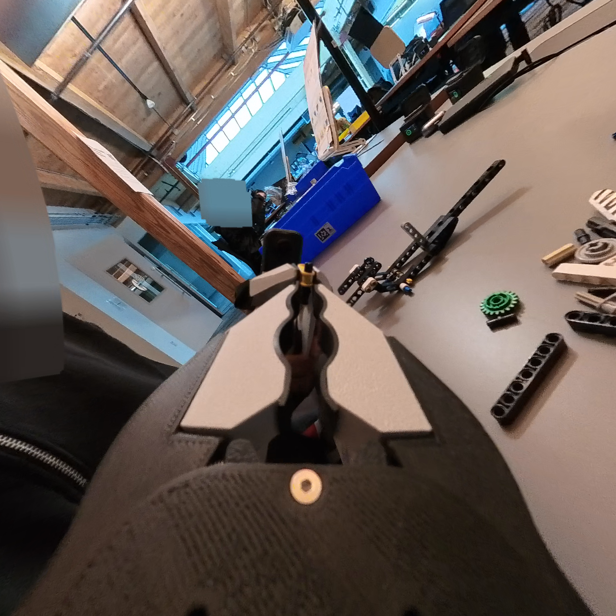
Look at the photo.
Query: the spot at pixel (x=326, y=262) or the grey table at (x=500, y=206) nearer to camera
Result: the grey table at (x=500, y=206)
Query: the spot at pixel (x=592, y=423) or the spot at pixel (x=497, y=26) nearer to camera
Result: the spot at pixel (x=592, y=423)
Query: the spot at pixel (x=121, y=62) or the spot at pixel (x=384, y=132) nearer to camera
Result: the spot at pixel (x=384, y=132)
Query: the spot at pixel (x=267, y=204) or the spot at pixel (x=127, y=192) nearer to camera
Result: the spot at pixel (x=127, y=192)
